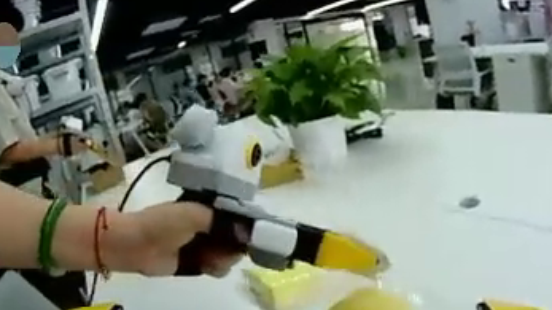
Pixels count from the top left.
- If you ran a tape measure from the lens to each object, which of the yellow silicone block seen at (282, 290) or the green plant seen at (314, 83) would give the smaller reading?
- the yellow silicone block
- In top-left-origin pixel coordinates, is the y of the yellow silicone block seen at (282, 290) minus the y of the green plant positive or negative?
- positive
